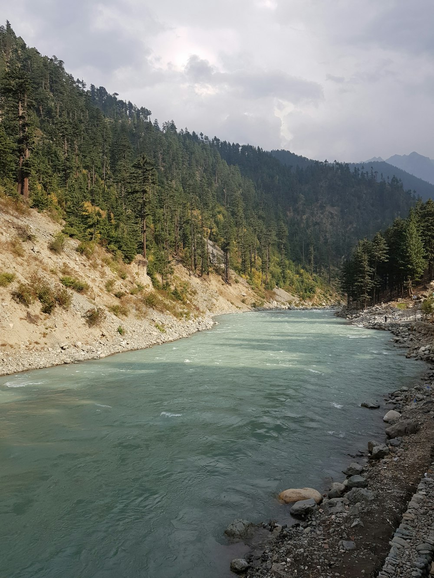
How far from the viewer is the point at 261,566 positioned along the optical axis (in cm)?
613

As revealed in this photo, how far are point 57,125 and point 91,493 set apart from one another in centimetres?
8633

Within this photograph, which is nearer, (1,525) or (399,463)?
(1,525)

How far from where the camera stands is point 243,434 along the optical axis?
40.3ft

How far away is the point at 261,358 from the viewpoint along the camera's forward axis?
25.6 metres

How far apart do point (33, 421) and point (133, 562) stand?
8.90m

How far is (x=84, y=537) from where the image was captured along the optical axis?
7172 mm

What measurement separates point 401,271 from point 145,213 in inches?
1897

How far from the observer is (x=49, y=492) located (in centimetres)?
870

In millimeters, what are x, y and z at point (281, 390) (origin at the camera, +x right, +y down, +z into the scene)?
(3523, 5613, 17484)

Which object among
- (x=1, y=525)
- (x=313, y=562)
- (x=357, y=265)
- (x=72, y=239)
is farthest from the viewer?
(x=357, y=265)

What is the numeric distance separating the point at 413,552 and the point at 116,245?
4063cm

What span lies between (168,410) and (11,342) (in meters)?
13.8

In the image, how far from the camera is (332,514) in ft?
24.7

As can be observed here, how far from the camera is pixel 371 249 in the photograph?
68562 mm

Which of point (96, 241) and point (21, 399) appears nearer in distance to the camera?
point (21, 399)

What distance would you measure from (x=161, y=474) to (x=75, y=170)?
66.1 metres

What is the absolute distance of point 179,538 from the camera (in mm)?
7156

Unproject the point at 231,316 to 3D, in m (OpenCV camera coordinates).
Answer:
(2.95, 5.72, 66.44)

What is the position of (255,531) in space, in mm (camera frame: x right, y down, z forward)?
(893, 5578, 7305)

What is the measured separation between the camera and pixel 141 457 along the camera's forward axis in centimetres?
1052

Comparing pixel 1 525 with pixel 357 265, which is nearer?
pixel 1 525

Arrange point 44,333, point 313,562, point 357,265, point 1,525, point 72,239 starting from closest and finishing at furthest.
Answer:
point 313,562, point 1,525, point 44,333, point 72,239, point 357,265
